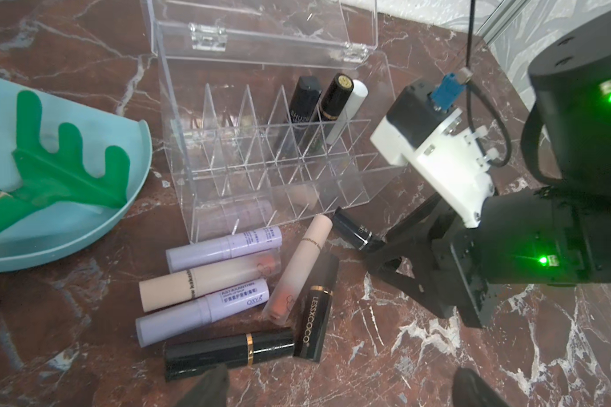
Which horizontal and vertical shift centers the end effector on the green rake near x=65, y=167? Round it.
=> 18 cm to the left and 3 cm up
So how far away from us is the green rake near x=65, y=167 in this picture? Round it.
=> 19 cm
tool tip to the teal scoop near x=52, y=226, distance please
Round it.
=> 21 cm
